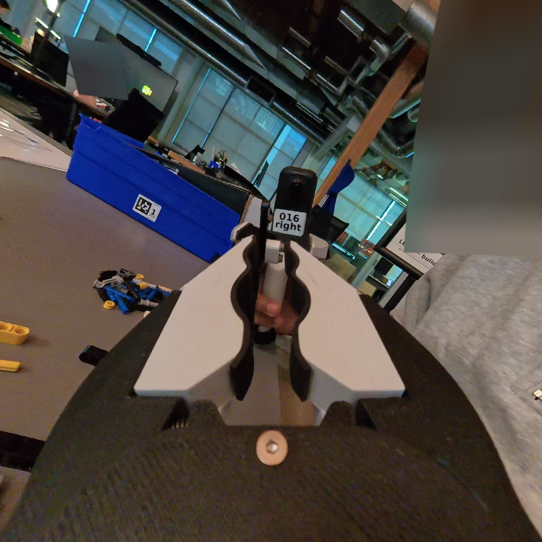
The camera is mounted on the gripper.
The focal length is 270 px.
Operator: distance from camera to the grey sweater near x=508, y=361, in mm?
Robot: Around 207 millimetres
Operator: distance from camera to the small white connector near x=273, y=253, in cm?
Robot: Around 15.1 centimetres
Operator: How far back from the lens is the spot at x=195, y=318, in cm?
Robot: Around 8.5 centimetres
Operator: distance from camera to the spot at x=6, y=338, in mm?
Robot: Around 153 millimetres
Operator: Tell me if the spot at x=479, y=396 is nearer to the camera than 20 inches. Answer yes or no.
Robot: Yes
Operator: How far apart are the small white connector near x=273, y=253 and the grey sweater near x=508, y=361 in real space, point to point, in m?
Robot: Around 0.210 metres
